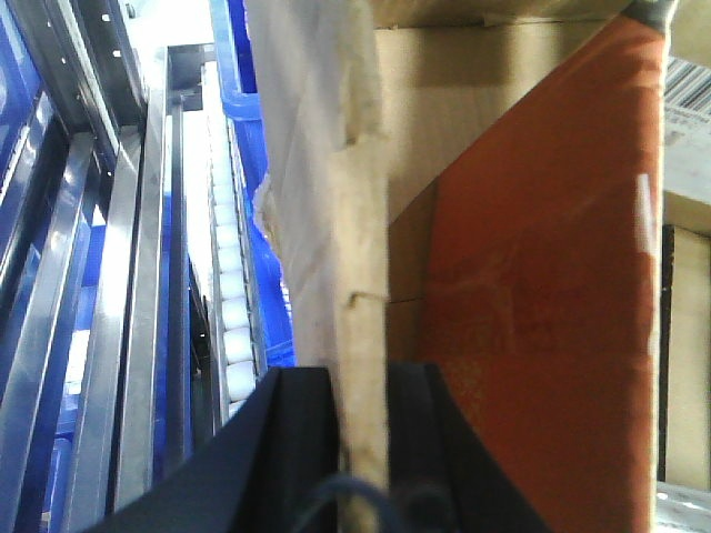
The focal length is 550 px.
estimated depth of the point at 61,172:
62.6 centimetres
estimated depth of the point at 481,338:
20.9 centimetres
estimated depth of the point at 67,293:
52.3 centimetres
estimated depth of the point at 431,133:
30.2 centimetres
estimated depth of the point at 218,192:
60.1 centimetres
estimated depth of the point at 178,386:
42.2 centimetres
